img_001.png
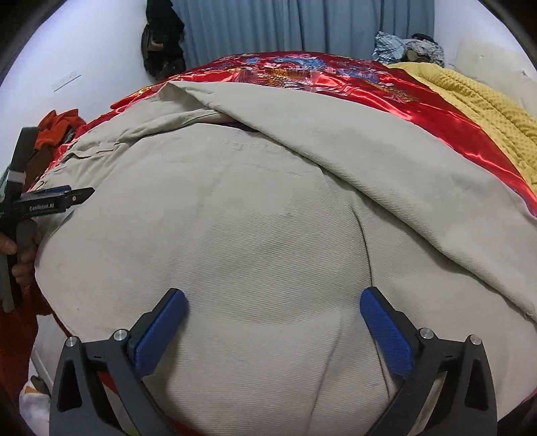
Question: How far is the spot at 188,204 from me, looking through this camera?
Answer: 14.4 cm

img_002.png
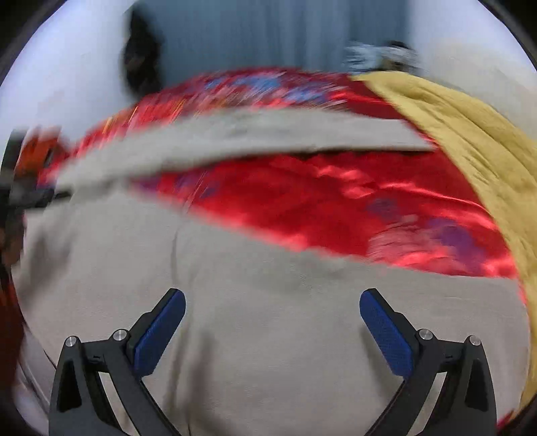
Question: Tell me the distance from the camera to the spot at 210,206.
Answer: 21.3 cm

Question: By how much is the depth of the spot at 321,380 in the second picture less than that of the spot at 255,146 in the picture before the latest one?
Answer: 8.6 cm

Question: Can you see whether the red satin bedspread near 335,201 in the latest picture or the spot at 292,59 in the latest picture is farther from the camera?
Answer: the spot at 292,59 in the latest picture

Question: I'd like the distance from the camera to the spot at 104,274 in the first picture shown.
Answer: 11.0 cm

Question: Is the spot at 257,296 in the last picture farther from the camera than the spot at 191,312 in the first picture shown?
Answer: yes

